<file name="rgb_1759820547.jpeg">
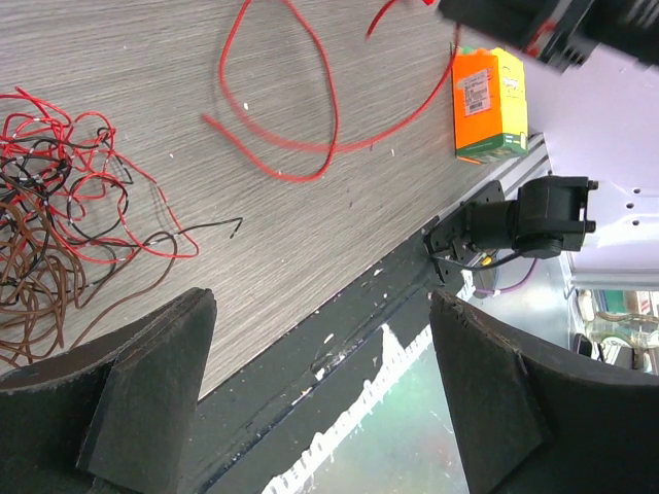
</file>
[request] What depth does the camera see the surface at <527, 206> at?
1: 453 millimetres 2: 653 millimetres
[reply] 1: 453 millimetres
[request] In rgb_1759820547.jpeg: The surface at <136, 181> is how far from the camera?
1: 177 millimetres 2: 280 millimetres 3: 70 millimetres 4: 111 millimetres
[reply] 2: 280 millimetres
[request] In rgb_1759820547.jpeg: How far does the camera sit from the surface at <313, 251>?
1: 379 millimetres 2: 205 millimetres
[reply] 1: 379 millimetres
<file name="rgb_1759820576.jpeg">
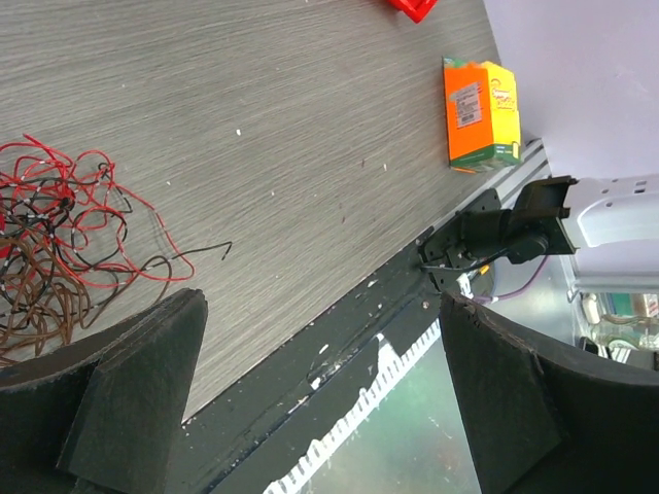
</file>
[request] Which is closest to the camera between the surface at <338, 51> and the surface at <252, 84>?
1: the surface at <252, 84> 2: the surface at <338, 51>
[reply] 1: the surface at <252, 84>
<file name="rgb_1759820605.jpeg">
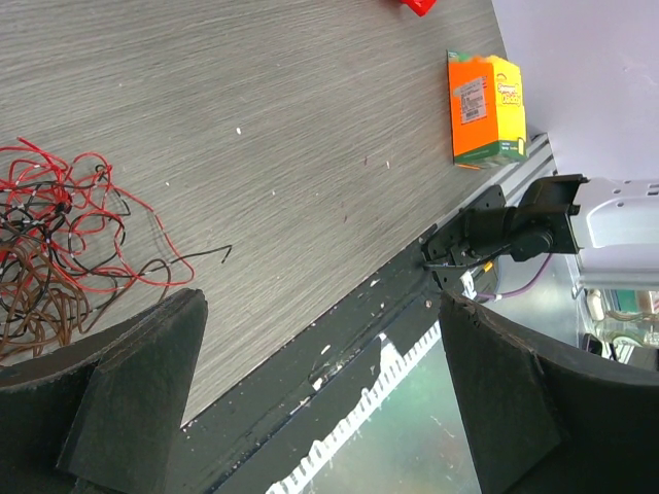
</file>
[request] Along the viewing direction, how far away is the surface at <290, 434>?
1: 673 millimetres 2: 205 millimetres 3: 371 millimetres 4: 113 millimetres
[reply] 3: 371 millimetres
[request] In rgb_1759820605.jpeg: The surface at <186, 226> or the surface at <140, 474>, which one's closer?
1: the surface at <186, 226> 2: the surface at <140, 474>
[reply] 2: the surface at <140, 474>
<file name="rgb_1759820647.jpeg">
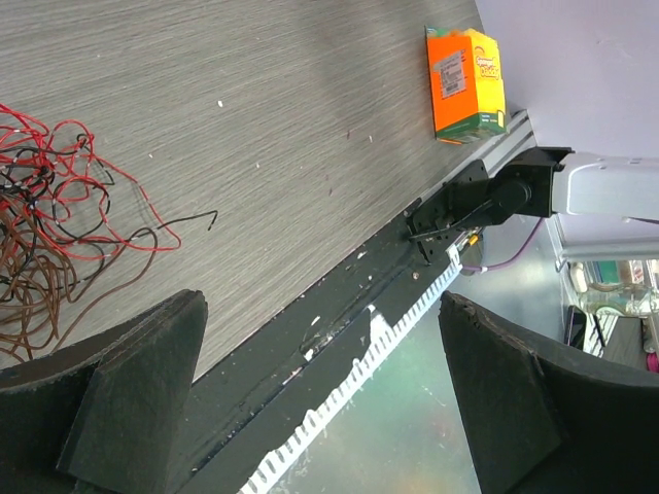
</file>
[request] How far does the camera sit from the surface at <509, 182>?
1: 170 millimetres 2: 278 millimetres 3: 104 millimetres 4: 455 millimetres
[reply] 4: 455 millimetres
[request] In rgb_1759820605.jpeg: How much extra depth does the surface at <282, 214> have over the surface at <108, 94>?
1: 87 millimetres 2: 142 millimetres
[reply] 1: 87 millimetres
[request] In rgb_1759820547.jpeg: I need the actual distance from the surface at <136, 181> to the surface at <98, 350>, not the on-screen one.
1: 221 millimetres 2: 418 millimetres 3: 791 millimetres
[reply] 1: 221 millimetres
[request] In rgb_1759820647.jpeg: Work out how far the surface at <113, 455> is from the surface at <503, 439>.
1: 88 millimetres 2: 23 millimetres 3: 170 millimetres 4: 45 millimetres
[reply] 1: 88 millimetres
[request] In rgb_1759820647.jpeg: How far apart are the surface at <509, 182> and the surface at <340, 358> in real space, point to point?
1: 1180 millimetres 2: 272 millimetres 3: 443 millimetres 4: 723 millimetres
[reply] 2: 272 millimetres
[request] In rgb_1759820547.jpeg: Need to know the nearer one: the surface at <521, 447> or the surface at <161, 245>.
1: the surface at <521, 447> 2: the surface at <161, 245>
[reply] 1: the surface at <521, 447>
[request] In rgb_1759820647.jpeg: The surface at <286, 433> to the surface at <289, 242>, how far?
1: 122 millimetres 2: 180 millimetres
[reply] 2: 180 millimetres
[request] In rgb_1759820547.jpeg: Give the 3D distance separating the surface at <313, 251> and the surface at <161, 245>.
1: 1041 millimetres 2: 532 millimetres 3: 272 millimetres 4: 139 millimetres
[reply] 4: 139 millimetres
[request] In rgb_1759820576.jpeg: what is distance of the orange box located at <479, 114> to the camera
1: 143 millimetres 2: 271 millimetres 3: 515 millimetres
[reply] 3: 515 millimetres
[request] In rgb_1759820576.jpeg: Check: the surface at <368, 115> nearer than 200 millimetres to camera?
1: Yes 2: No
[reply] 2: No
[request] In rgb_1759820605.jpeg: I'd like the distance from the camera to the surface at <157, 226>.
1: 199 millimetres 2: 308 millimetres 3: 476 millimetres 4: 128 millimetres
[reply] 2: 308 millimetres
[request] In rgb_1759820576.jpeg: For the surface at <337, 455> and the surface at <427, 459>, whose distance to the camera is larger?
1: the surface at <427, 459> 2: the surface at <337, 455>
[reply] 1: the surface at <427, 459>
